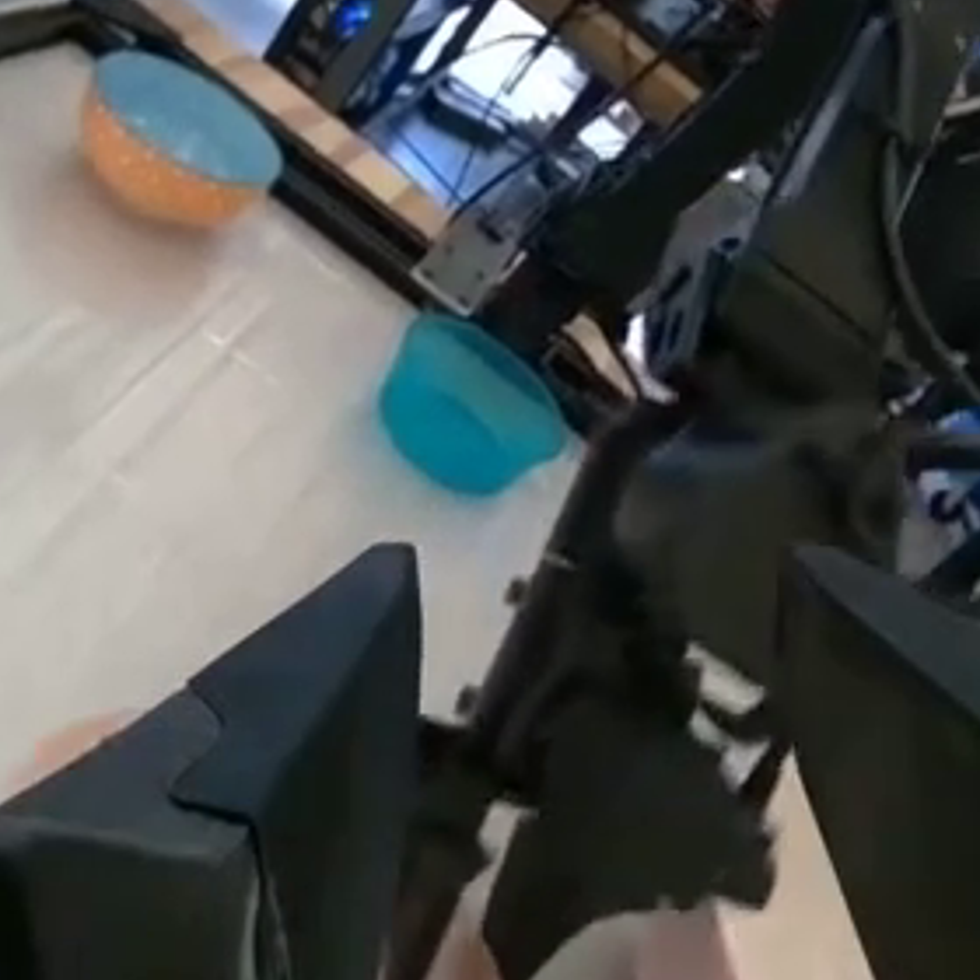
**Where, left or right, would the small bowl near [183, 152] be in a left-right mirrored copy of the picture?**
right

**If the camera turned toward the small bowl near [183, 152] and badly overshot, from which edge of the view would the small bowl near [183, 152] leave, left or right?**
right

